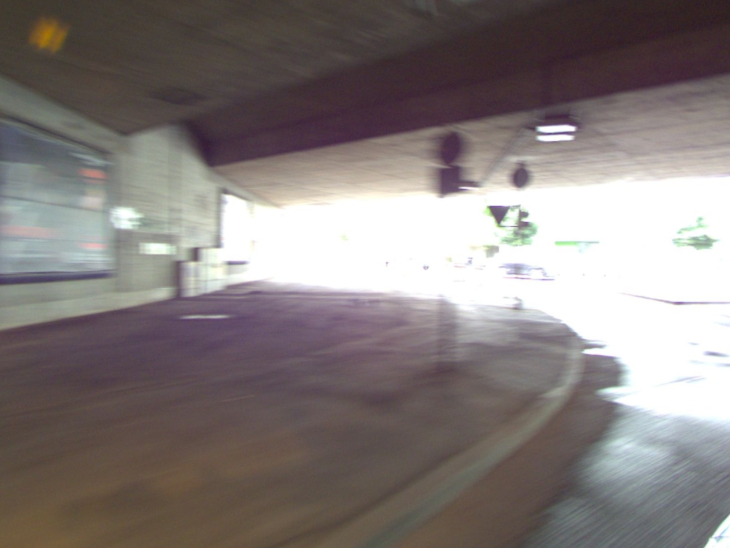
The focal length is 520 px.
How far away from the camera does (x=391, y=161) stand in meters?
16.6

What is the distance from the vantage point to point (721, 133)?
12.7m

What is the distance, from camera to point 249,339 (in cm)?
812

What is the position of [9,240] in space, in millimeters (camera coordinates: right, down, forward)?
(-6076, -552, 8429)

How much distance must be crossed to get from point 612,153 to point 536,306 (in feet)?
15.3

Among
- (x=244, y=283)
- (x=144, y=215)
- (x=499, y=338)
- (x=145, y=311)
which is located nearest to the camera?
(x=499, y=338)

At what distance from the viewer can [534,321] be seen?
11.5m

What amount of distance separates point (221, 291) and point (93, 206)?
259 inches

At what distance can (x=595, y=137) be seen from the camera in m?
13.3

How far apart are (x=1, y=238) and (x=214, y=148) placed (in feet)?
33.1

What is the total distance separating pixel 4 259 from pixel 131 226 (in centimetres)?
441

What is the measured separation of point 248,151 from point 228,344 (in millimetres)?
10257

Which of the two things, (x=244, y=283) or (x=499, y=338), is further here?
(x=244, y=283)

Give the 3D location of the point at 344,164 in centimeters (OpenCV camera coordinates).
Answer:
(-71, -352, 1725)

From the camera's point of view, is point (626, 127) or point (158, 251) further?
point (158, 251)

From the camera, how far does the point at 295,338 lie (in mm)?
8348

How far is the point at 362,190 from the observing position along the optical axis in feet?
75.4

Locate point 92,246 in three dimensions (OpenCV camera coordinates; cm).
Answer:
(-595, -58, 1088)

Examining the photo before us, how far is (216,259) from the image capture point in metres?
17.9

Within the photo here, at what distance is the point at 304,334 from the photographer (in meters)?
8.79

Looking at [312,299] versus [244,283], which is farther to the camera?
[244,283]

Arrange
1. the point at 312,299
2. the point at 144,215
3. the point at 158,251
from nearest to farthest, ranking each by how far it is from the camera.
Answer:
the point at 144,215 → the point at 158,251 → the point at 312,299

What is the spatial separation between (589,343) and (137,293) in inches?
413
